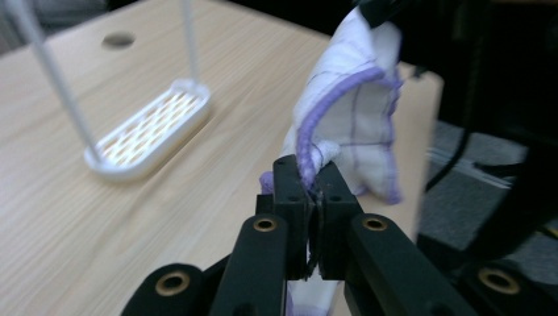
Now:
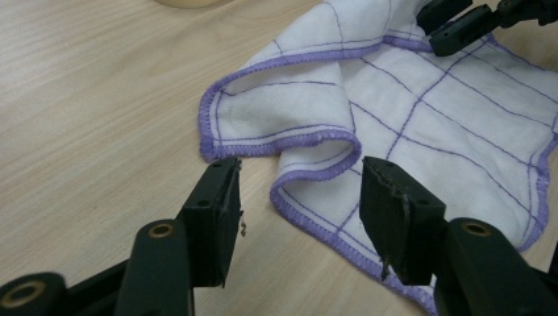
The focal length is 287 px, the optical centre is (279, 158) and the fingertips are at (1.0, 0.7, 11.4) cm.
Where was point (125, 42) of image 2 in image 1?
[92, 232]
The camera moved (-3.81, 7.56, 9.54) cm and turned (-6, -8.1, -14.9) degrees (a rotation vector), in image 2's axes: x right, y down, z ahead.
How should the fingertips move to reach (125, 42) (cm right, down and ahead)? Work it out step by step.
Match in image 1: (92, 232)
Lens distortion: small
Corrected for the turn = (92, 232) rotated by (6, 8.1, 14.9) degrees = (139, 156)
Shift in y = 156 - 42 = 114 px
Pixels from centre = 156 - 158 = -2 px
Depth = (focal length × move down - pixels from centre × move ahead) / shift = (287 × 7.56 - (-2) × 9.54) / 114 = (2169.72 - (-19.08)) / 114 = 2188.8 / 114 = 19.2 cm
Right of the camera = (x - centre x) × depth / focal length = (125 - 279) × 19.2 / 287 = -10.3 cm
Down from the camera = (y - centre y) × depth / focal length = (42 - 158) × 19.2 / 287 = -7.8 cm
From the fingertips = (right, down, depth) - fingertips = (-10.3, -7.8, 19.2) - (1.0, 0.7, 11.4) = (-11.3, -8.5, 7.8) cm
Between the fingers? no
